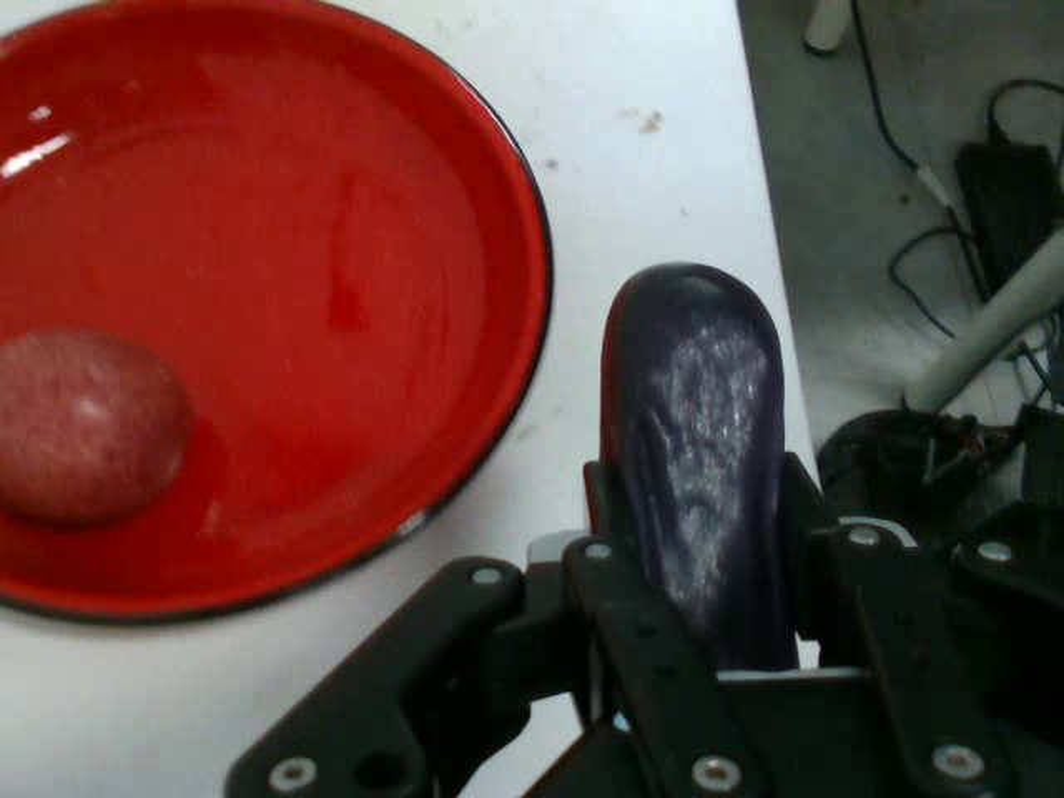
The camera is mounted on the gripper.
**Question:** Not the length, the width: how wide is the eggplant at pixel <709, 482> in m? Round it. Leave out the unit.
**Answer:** 0.03

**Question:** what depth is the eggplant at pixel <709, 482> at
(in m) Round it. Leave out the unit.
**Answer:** 0.18

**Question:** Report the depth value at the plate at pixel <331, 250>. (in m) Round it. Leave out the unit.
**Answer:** 0.38

